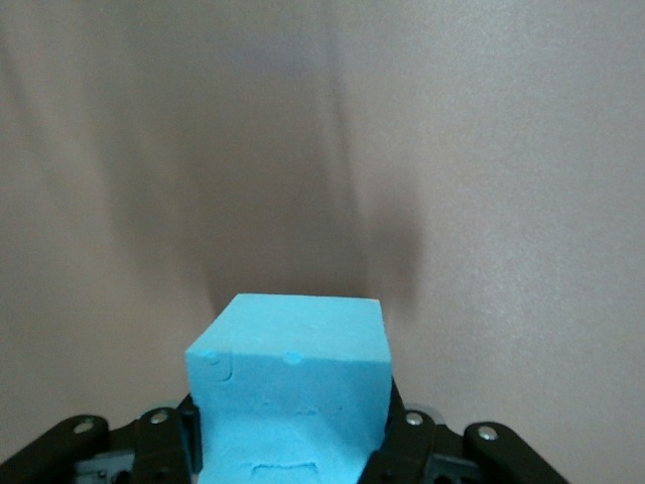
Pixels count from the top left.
What's the 3D distance the spot at pixel 538,64 to the light blue block at 293,393?
(A) 30.6 cm (B) 14.8 cm
B
What's the 3D distance the spot at pixel 232,271 to the spot at pixel 500,203?
(A) 12.3 cm (B) 18.8 cm
A
What's the 3D distance the spot at pixel 622,264 to the spot at pixel 232,46?
(A) 34.5 cm (B) 18.5 cm
B
What's the 3D distance the spot at pixel 596,108 to the spot at pixel 77,212?
(A) 6.5 cm (B) 23.5 cm (C) 12.3 cm
B
Compute the depth of the light blue block at 293,393 in camera coordinates.
(A) 5.5 cm (B) 2.7 cm (C) 11.5 cm (D) 1.3 cm
C
Tell me how far into the scene the spot at pixel 596,108 sits, measured from the camera.
(A) 14.6 cm (B) 30.7 cm
A
